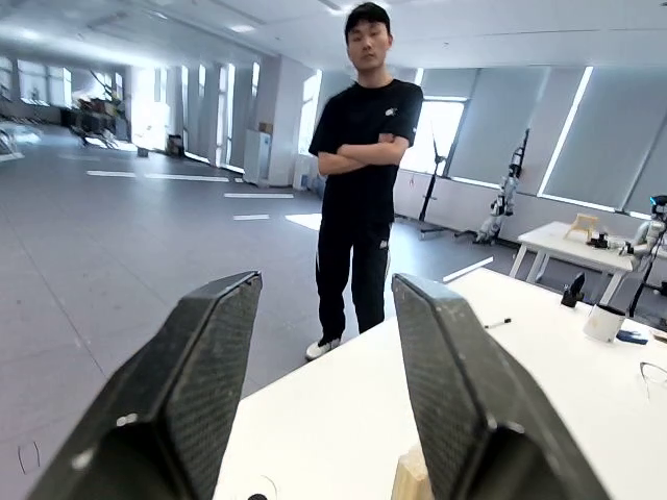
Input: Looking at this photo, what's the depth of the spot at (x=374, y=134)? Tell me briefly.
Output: The camera is 1.240 metres from the spot at (x=374, y=134).
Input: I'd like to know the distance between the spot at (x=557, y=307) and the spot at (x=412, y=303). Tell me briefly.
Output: 1.330 metres or so.
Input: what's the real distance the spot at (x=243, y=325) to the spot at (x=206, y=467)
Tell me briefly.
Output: Somewhere around 0.033 metres.
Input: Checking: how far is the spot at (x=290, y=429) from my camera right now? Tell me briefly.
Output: Close to 0.495 metres.
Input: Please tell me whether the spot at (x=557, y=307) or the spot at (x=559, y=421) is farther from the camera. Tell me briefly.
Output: The spot at (x=557, y=307) is further away.
